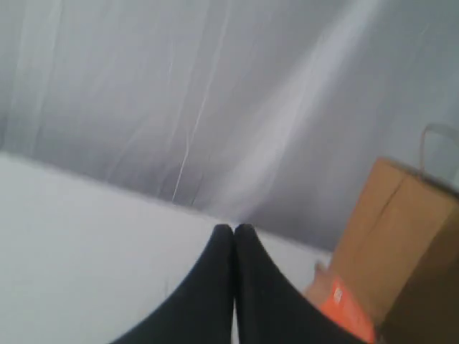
Looking down the gripper's axis, the fingertips are behind the bag near [405, 244] by 202 millimetres.
The left-right offset of the bag near [405, 244] with respect to the end effector is 175 millimetres right.
